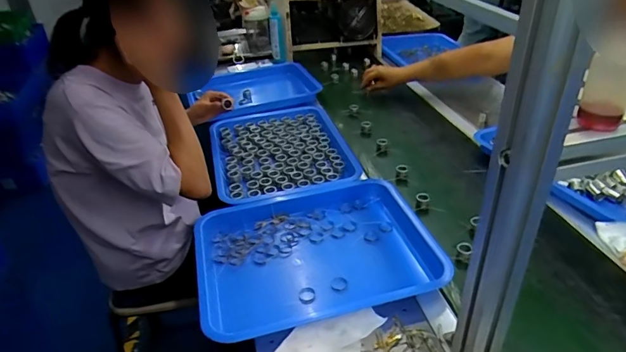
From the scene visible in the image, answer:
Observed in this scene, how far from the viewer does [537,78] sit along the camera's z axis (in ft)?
1.100

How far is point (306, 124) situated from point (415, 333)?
59.4 cm

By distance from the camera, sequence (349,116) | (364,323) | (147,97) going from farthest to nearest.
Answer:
1. (349,116)
2. (147,97)
3. (364,323)

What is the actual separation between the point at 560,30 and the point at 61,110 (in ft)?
2.435

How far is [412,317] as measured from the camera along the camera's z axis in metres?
0.643

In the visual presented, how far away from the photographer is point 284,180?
2.873 feet

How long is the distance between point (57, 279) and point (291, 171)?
4.329ft

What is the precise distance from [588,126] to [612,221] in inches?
18.39

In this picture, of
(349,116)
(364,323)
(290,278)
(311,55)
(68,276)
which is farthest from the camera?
(68,276)

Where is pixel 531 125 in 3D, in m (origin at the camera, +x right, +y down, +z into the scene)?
(0.178, -0.041, 0.357)

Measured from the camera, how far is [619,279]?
68.6 centimetres

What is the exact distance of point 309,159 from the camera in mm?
941

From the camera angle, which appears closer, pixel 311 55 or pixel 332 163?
pixel 332 163

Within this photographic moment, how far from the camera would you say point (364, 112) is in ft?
3.865

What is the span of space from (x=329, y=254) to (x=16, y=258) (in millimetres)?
1555

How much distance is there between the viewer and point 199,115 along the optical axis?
1008 millimetres

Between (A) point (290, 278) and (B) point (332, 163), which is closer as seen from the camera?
(A) point (290, 278)

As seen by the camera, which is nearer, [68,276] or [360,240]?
[360,240]

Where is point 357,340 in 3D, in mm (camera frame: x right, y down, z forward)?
(60, 222, 590)

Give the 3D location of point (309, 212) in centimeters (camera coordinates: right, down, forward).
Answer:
(-0.6, 6.8, 81.3)

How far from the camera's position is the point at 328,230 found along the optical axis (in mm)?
780

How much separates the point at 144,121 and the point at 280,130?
32.0 cm

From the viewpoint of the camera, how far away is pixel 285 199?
2.724 feet
